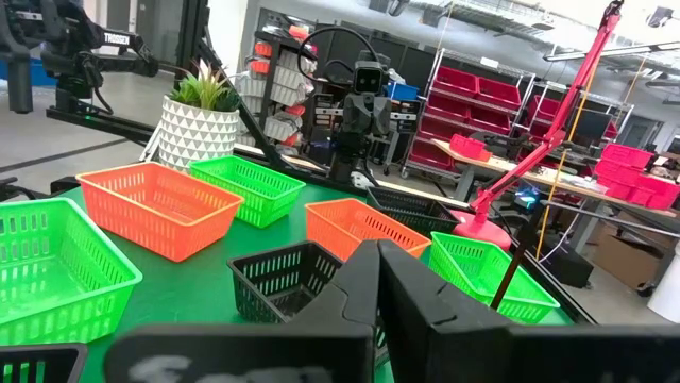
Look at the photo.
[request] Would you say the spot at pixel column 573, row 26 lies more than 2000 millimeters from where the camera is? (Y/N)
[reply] Y
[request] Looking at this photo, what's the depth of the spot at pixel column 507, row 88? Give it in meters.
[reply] 3.846
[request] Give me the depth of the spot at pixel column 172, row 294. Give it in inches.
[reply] 12.9
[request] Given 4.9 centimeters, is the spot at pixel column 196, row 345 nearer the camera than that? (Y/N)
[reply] Y
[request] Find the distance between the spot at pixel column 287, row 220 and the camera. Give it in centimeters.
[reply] 54.6
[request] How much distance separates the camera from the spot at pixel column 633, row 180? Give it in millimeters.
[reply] 2335
